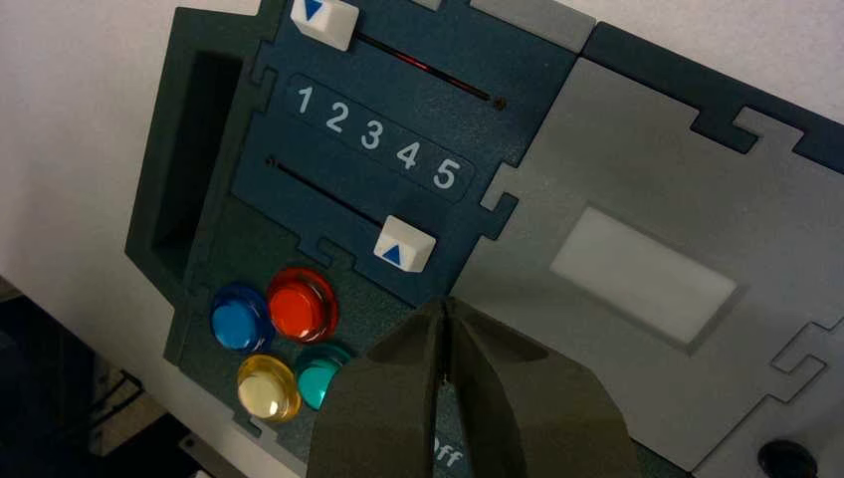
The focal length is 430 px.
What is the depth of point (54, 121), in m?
0.324
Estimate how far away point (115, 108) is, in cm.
30.0
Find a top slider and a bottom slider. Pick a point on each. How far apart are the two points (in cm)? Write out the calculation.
Top slider: pixel (322, 21), depth ≈ 13.0 cm
Bottom slider: pixel (404, 245), depth ≈ 13.9 cm
Difference across the image ≈ 7.4 cm
Depth difference = 13.9 − 13.0 = 0.9 cm
Straight-line distance = √(difference across the image² + depth difference²) = √(7.4² + 0.9²) = 7.5 cm
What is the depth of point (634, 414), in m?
0.141
